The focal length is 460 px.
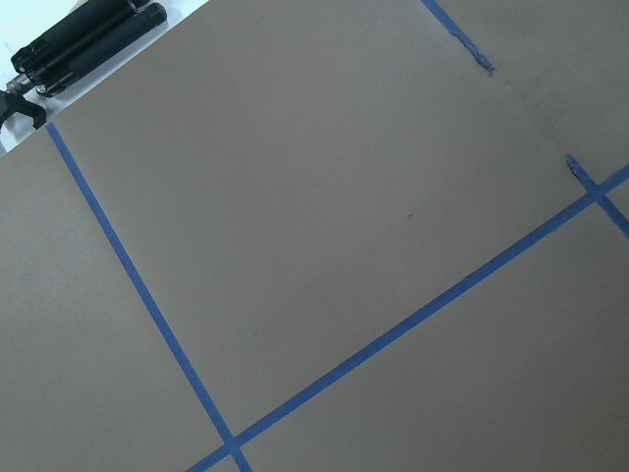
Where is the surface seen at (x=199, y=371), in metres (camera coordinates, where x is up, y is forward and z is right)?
(-0.129, 0.442, -0.112)

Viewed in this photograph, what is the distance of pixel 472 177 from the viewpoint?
425 millimetres

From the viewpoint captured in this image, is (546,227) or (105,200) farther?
(105,200)

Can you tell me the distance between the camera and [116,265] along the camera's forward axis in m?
0.472

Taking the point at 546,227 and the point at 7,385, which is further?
the point at 7,385

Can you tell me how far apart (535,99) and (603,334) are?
0.219 meters

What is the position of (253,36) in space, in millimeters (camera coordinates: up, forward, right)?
(213, 483, -65)

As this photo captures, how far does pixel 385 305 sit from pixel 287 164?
0.551 feet

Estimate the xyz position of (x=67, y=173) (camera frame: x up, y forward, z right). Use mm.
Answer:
(70, 498, -270)

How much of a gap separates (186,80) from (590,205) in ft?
1.364

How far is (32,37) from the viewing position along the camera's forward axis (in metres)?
0.638

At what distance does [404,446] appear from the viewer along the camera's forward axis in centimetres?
40.2

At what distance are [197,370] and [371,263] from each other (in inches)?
7.81

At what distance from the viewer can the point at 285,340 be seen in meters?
0.432

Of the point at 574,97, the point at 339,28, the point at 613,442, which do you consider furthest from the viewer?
the point at 339,28

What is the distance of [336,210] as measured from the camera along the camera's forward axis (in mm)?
442

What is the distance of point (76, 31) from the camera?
1.914ft

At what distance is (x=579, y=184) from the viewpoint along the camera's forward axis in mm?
408

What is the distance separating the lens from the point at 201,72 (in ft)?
1.599

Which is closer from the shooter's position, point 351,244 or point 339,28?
point 351,244

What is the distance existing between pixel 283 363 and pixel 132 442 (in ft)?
0.554

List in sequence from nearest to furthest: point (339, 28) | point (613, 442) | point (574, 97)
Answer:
point (613, 442), point (574, 97), point (339, 28)

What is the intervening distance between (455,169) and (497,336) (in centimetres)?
15.6
